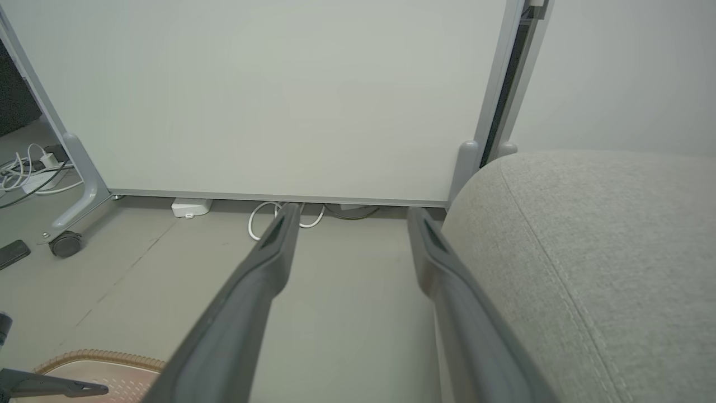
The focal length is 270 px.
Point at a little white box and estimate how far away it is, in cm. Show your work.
Pixel: (191, 206)
Opposite edges: (171, 207), (209, 209)
Span in pixels = √((209 - 171)² + (209 - 207)²) = 38 px
True span ≈ 10.1 cm
Distance from the camera = focal length · true span / span in pixels = 270 · 10.1 / 38 = 71.8 cm
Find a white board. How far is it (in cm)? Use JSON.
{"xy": [279, 84], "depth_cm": 55.2}
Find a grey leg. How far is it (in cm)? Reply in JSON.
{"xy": [88, 177], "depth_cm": 71.2}
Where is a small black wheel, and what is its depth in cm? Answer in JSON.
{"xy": [65, 245], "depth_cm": 63.8}
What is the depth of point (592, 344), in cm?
14.7
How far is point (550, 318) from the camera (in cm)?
17.2
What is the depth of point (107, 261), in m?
0.639
